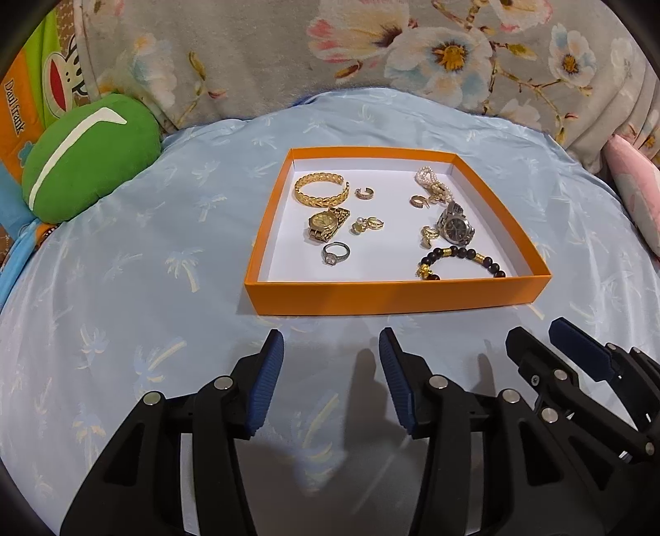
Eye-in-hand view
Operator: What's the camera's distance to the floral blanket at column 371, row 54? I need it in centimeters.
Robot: 32.6 centimeters
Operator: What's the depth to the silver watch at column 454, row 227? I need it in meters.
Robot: 0.192 meters
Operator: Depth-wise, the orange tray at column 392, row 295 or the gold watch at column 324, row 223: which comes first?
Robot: the orange tray
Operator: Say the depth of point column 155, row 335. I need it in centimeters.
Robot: 14.0 centimeters
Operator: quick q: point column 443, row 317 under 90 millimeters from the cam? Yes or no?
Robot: no
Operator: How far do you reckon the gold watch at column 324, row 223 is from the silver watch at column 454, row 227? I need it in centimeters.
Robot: 10.8 centimeters
